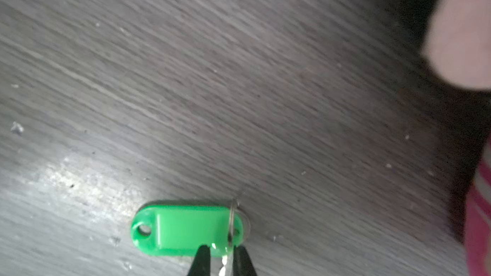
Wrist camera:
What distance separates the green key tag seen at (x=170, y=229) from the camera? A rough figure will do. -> The green key tag seen at (x=170, y=229) sits about 4 inches away.
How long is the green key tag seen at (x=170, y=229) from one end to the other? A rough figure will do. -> That's around 2 inches.
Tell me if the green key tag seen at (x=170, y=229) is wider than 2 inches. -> Nope
